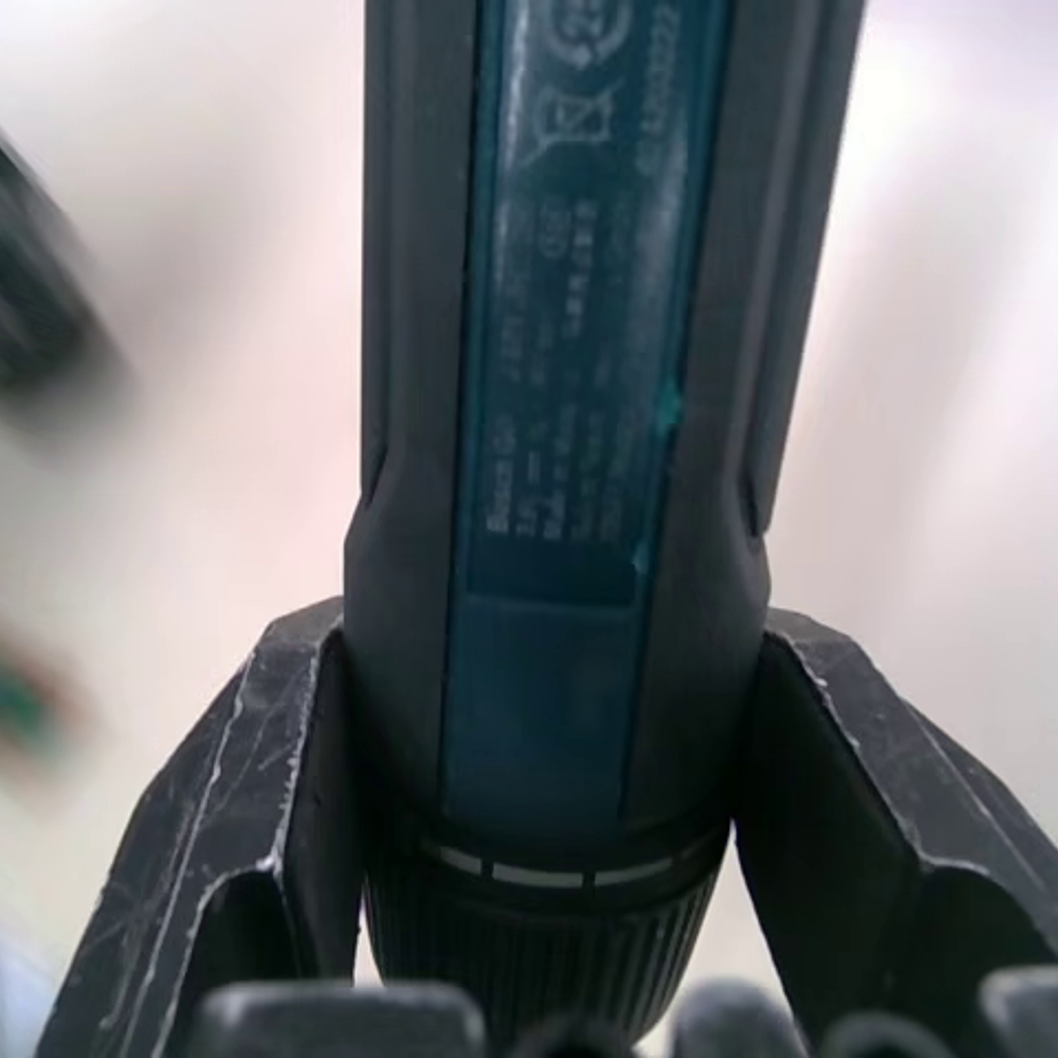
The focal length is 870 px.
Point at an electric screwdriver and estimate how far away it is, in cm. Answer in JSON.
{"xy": [600, 175], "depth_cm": 5.5}
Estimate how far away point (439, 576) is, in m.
0.063
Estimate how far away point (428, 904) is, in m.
0.076
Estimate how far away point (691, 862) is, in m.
0.075
